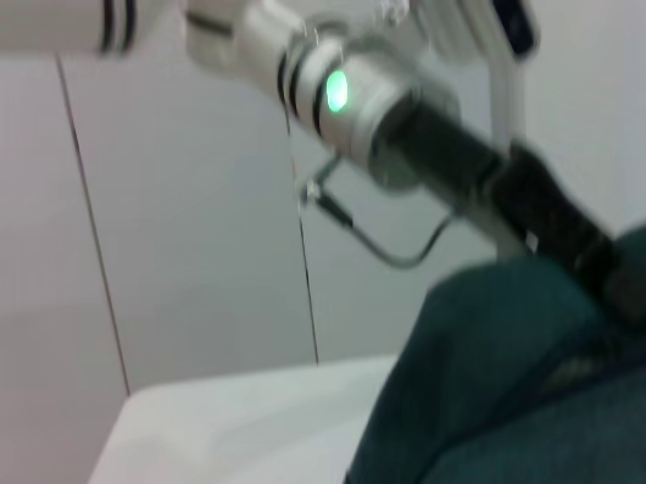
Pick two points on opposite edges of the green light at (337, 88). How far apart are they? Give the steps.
Actual size ≈ 2.4 cm
Edge pixels: (337, 70), (337, 112)
Size in the image = 112 - 70 = 42 px
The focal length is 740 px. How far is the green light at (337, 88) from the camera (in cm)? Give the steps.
Distance from the camera = focal length * actual size / size in the image = 740 * 2.4 / 42 = 42.3 cm
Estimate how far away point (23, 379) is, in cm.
136.1
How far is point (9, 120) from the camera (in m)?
1.199
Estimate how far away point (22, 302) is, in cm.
130.7
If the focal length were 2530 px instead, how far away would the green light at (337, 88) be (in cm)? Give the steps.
Distance from the camera = focal length * actual size / size in the image = 2530 * 2.4 / 42 = 144.6 cm
